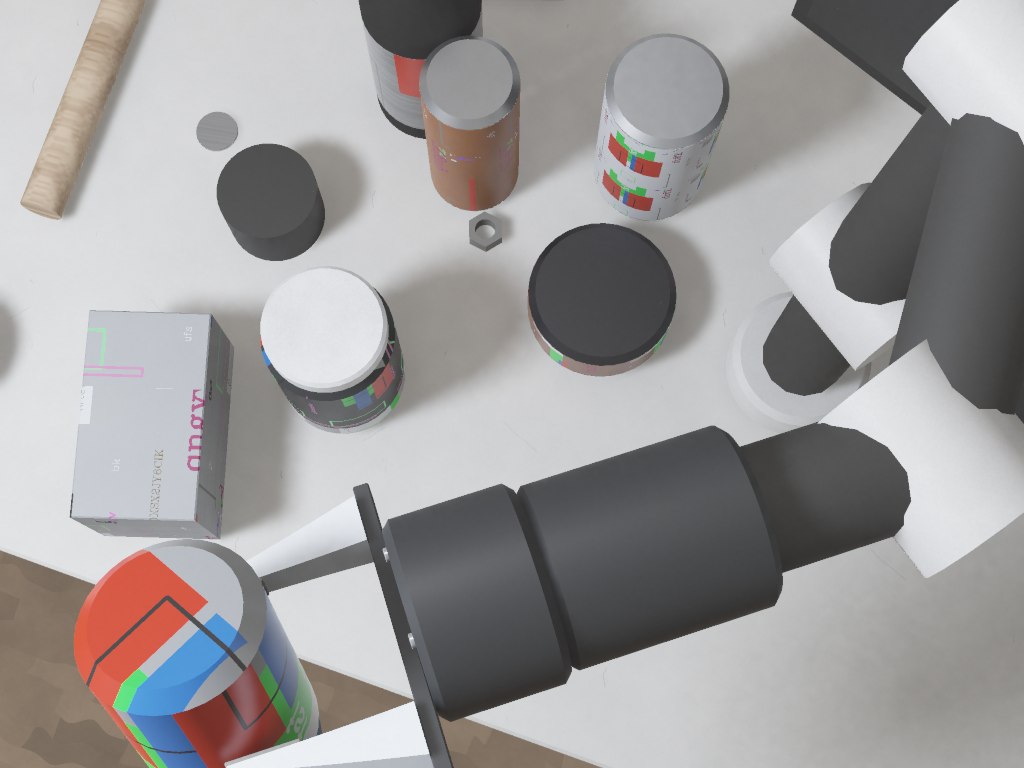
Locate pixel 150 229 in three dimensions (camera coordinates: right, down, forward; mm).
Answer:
(-216, -93, 932)

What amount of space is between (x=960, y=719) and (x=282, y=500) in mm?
401

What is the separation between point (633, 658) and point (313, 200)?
31.7cm

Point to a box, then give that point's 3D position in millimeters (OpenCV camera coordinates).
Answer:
(153, 425), at (-191, 22, 829)

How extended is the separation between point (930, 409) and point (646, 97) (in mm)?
345

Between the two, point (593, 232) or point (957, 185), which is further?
point (593, 232)

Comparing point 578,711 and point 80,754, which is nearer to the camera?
point 578,711

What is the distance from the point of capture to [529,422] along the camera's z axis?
35.66 inches

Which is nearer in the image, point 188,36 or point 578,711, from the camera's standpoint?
point 578,711

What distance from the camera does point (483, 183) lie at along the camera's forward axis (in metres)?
0.887

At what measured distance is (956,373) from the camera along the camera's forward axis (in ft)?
1.730

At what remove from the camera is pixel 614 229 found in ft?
2.940

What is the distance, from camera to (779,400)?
87.3 cm

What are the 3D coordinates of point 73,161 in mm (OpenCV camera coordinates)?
(-259, -132, 921)

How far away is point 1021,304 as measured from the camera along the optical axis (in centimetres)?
52.9

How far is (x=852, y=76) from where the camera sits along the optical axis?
0.956 m

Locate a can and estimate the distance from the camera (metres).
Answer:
(471, 121), 0.806 metres

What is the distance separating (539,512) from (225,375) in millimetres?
415

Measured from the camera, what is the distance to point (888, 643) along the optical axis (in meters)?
0.877
